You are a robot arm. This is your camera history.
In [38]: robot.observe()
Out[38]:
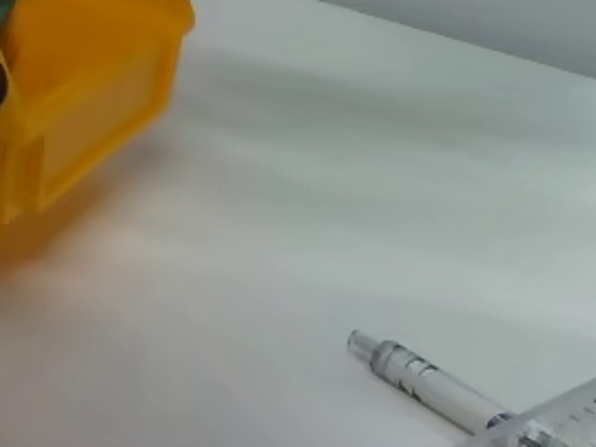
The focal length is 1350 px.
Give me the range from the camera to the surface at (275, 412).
Around 389 mm
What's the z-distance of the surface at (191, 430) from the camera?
Around 373 mm
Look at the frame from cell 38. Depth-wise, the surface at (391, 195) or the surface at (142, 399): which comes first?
The surface at (142, 399)
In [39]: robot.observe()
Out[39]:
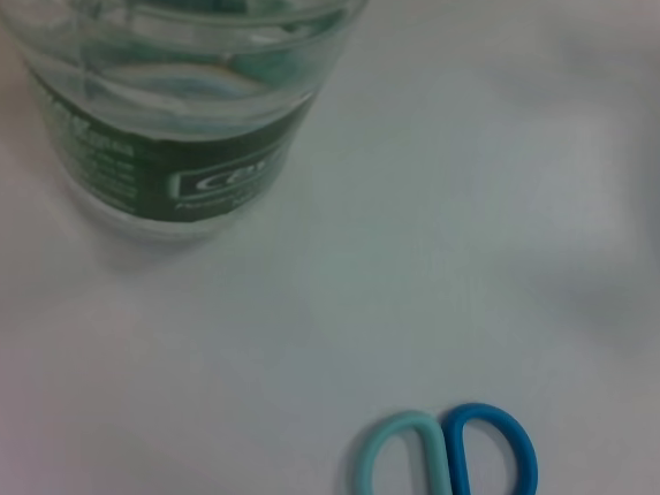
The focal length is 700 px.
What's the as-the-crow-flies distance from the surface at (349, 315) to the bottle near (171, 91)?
Around 112 mm
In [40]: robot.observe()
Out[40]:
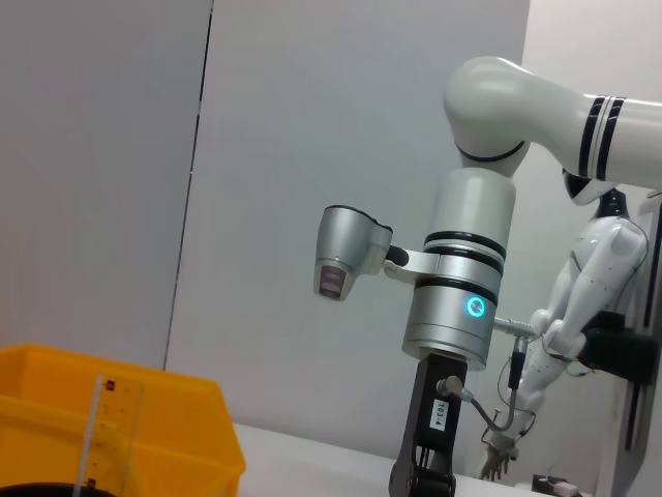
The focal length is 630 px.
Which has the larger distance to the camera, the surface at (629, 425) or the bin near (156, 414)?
The surface at (629, 425)
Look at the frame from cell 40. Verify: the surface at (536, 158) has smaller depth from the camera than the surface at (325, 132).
No
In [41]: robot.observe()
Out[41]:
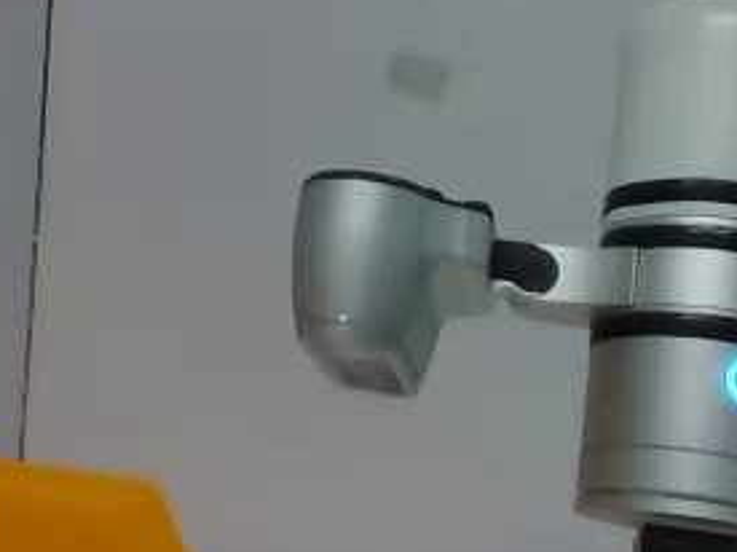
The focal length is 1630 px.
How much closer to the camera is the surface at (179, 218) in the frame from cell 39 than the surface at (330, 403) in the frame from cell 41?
660 mm
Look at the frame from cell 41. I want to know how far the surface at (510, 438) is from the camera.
Around 805 mm
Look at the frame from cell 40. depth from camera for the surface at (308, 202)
Around 802 mm
